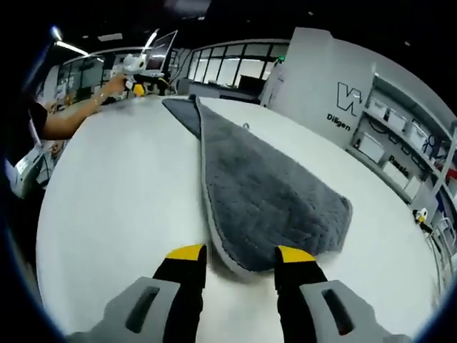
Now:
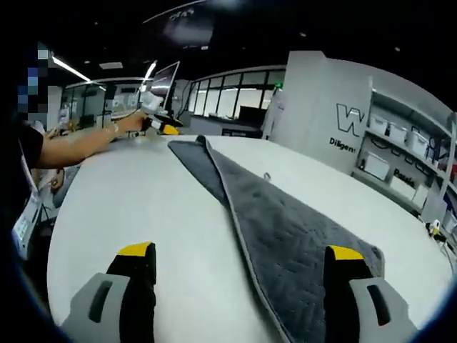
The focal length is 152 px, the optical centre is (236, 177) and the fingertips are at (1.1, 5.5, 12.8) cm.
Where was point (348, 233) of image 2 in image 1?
[314, 178]
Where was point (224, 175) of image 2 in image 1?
[204, 121]
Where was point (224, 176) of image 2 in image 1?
[204, 121]
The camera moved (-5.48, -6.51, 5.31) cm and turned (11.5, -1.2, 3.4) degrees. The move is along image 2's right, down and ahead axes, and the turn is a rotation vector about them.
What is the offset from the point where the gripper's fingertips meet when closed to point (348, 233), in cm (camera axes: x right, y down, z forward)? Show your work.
Match in image 1: (314, 178)
Lens distortion: too large to triangulate
Depth ≈ 23.2 cm
Right of the camera ≈ 23.1 cm
Down from the camera ≈ 11.4 cm
From the fingertips = (right, down, depth) - fingertips = (23.1, 11.4, 23.2) - (1.1, 5.5, 12.8) = (22.0, 5.9, 10.4) cm
Between the fingers? no
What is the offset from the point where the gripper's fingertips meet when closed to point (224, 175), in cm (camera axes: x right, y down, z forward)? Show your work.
Match in image 1: (204, 121)
Lens distortion: too large to triangulate
Depth ≈ 35.4 cm
Right of the camera = (x - centre x) * depth / focal length = (224 - 236) * 35.4 / 152 = -2.8 cm
Down from the camera = (y - centre y) * depth / focal length = (175 - 177) * 35.4 / 152 = -0.5 cm
From the fingertips = (right, down, depth) - fingertips = (-2.8, -0.5, 35.4) - (1.1, 5.5, 12.8) = (-3.9, -6.0, 22.6) cm
Between the fingers? no
